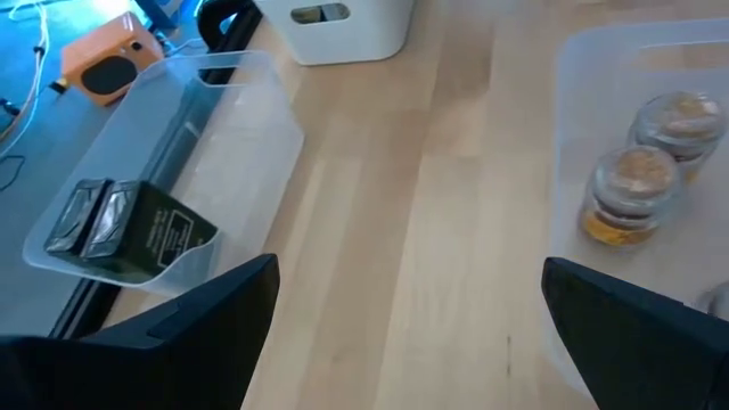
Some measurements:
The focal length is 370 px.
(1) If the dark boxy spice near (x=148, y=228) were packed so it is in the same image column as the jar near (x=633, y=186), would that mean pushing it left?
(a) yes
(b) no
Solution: b
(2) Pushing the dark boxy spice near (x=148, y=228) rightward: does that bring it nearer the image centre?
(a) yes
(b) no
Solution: a
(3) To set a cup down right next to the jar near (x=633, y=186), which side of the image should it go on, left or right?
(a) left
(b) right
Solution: b
